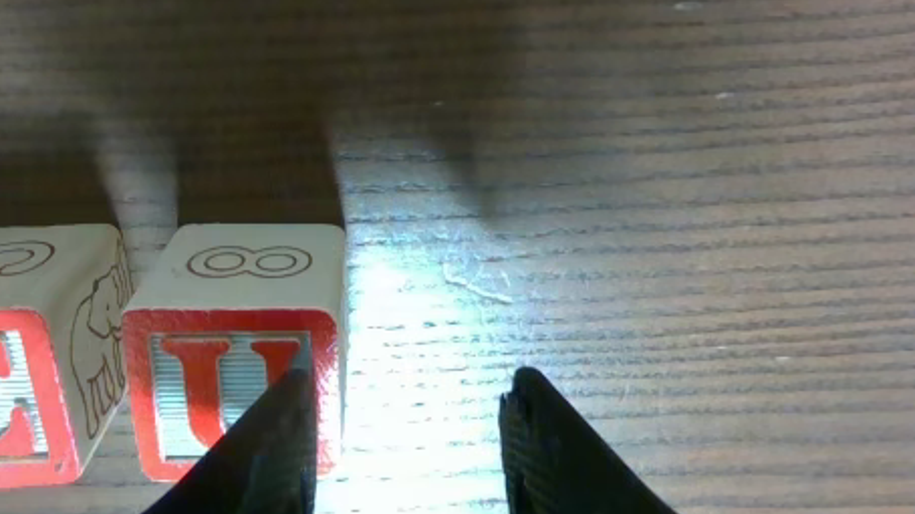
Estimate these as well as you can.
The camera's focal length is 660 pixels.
In gripper coordinates, the offset from the fingertips to the cube at (x=238, y=311) is 2.2 cm left, 1.5 cm up and 0.3 cm forward.
